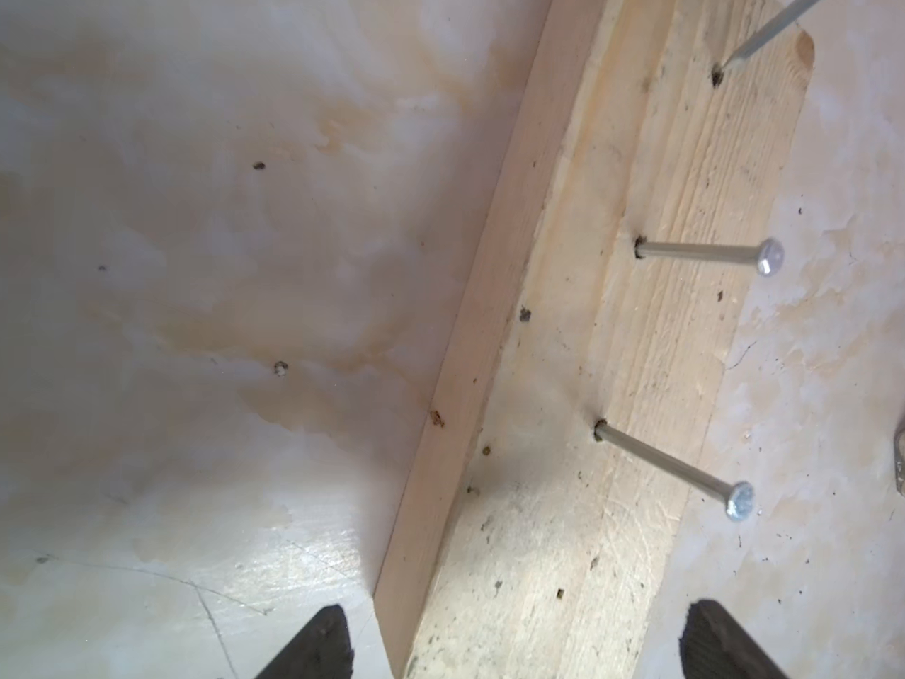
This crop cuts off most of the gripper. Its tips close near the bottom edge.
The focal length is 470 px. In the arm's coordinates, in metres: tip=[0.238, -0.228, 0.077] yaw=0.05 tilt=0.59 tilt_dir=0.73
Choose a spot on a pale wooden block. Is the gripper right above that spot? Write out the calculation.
Pale wooden block: pixel (537, 522)
Going straight down, the gripper lands at: (461, 568)
Offset right in the picture ≈ 0.022 m
Offset up in the picture ≈ 0.007 m
Picture right, in the arm's axes = (cos(yaw), sin(yaw)) = (cos(0.05), sin(0.05)) = (0.999, 0.050)
Picture up, in the arm's axes = (-sin(yaw), cos(yaw)) = (-0.050, 0.999)
Move = offset right × picture right + offset up × picture up = 0.022 × (0.999, 0.050) + 0.007 × (-0.050, 0.999) = (0.022, 0.008) m
Goal = tip + move = (0.238, -0.228) + (0.022, 0.008) = (0.260, -0.220) m
Distance to move = √(0.022² + 0.008²) = 0.023 m
Lined up (within 0.02 m)? 0.023 ≥ 0.02, so no
